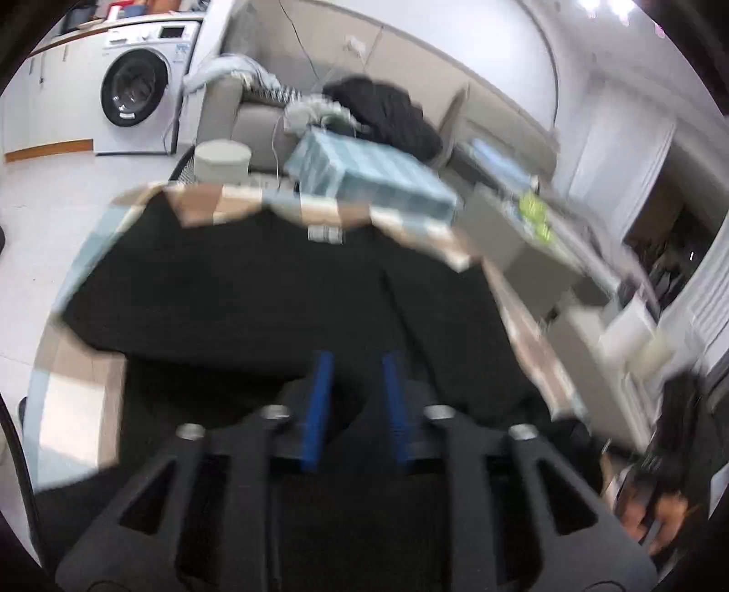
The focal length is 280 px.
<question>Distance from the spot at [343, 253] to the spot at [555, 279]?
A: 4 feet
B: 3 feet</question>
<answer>B</answer>
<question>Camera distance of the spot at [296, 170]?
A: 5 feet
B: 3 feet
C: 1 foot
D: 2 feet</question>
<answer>A</answer>
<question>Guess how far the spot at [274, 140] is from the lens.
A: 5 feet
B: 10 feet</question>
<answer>A</answer>
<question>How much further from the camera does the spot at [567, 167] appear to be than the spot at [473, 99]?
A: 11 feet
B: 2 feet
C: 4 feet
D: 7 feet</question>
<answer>B</answer>
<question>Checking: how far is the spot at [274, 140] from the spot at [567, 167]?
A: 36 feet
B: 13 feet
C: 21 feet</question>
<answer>B</answer>
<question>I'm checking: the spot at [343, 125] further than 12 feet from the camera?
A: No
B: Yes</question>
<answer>A</answer>
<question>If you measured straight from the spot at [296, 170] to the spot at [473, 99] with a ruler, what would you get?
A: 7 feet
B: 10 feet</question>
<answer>A</answer>
